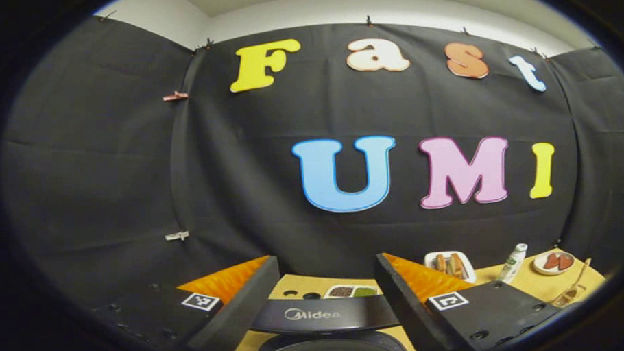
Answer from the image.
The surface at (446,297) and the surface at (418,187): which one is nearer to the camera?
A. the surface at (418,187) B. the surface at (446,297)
B.
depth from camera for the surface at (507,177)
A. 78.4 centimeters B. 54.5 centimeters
B.
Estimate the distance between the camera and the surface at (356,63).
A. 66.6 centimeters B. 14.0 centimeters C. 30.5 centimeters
A.
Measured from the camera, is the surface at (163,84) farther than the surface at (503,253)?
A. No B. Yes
B.
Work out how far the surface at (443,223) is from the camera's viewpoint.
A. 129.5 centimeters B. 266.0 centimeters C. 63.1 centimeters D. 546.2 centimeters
C.
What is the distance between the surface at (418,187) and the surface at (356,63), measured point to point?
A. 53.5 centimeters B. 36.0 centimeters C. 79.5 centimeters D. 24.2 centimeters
A.
